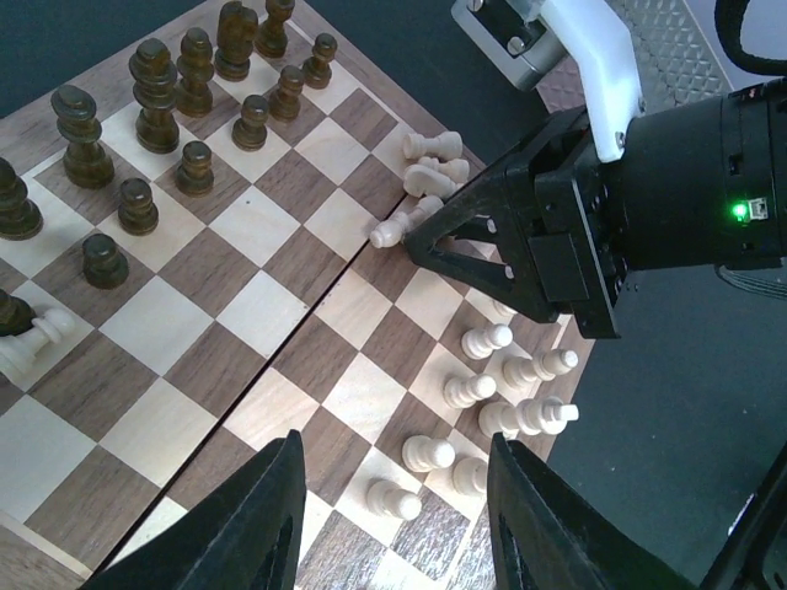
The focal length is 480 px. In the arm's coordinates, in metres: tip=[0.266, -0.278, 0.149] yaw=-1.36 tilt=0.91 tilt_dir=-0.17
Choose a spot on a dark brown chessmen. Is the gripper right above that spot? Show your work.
Dark brown chessmen: pixel (151, 66)
Spot straight below the gripper: (277, 474)
Gap right in the image ≈ -0.069 m
Gap up in the image ≈ 0.134 m
Image right, in the arm's axes = (cos(yaw), sin(yaw)) = (cos(-1.36), sin(-1.36)) = (0.209, -0.978)
Image up, in the arm's axes = (-sin(yaw), cos(yaw)) = (0.978, 0.209)
Move = gap right × image right + gap up × image up = -0.069 × (0.209, -0.978) + 0.134 × (0.978, 0.209) = (0.117, 0.095) m
Target = tip + move = (0.266, -0.278) + (0.117, 0.095) = (0.383, -0.183) m
Length of the move = √(0.117² + 0.095²) = 0.151 m
Lined up (within 0.02 m)? 0.151 ≥ 0.02, so no
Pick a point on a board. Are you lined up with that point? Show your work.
Board: pixel (258, 322)
Spot straight below the gripper: (277, 474)
Gap right in the image ≈ -0.014 m
Gap up in the image ≈ 0.061 m
Image right, in the arm's axes = (cos(yaw), sin(yaw)) = (cos(-1.36), sin(-1.36)) = (0.209, -0.978)
Image up, in the arm's axes = (-sin(yaw), cos(yaw)) = (0.978, 0.209)
Move = gap right × image right + gap up × image up = -0.014 × (0.209, -0.978) + 0.061 × (0.978, 0.209) = (0.057, 0.026) m
Target = tip + move = (0.266, -0.278) + (0.057, 0.026) = (0.323, -0.252) m
Length of the move = √(0.057² + 0.026²) = 0.063 m
Lined up (within 0.02 m)? 0.063 ≥ 0.02, so no
